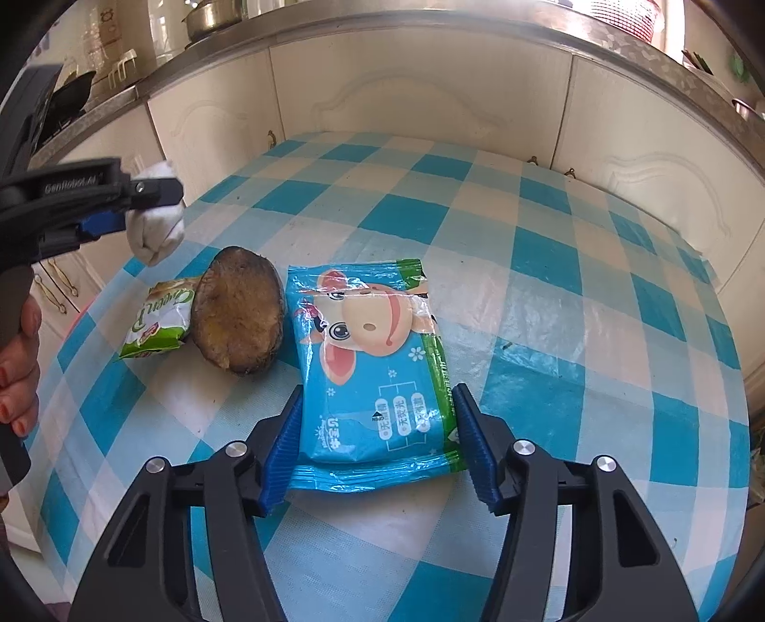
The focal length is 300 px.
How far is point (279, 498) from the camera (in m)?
0.071
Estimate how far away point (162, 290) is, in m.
0.143
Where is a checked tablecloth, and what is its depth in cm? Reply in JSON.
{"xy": [573, 297], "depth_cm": 16.5}
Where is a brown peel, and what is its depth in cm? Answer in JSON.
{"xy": [238, 316], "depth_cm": 13.2}
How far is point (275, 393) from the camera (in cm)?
13.1
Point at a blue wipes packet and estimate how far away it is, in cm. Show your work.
Position in the image: (371, 363)
Opposite edges: (302, 380), (447, 372)
Apparent size = √((447 − 302)² + (380 − 372)²) = 145 px
True size ≈ 5.9 cm
Depth = focal length × true size ÷ apparent size = 300 × 5.9 ÷ 145 = 12.2 cm
